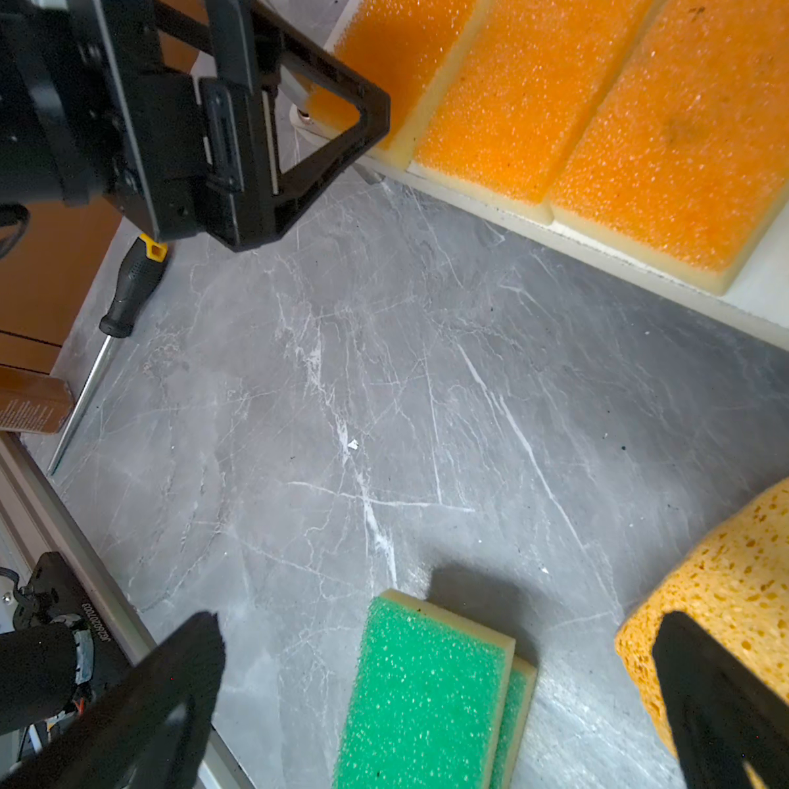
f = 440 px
Pulling the green-topped sponge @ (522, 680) toward the side edge of the photo it's farthest from: left or right? -> Left
To find the green-topped sponge in a copy of this photo rotated 180 degrees, should you look on the left or right? -> Left
